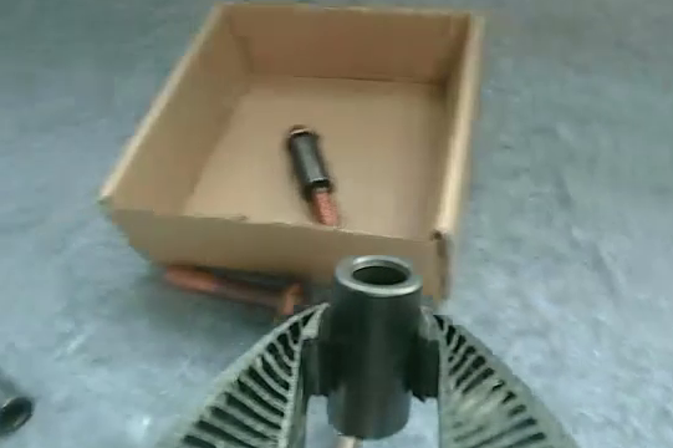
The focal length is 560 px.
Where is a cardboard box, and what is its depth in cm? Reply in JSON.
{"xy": [200, 191], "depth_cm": 30.7}
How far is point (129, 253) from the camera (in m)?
0.288
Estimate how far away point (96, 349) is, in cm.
25.6
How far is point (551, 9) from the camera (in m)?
0.388
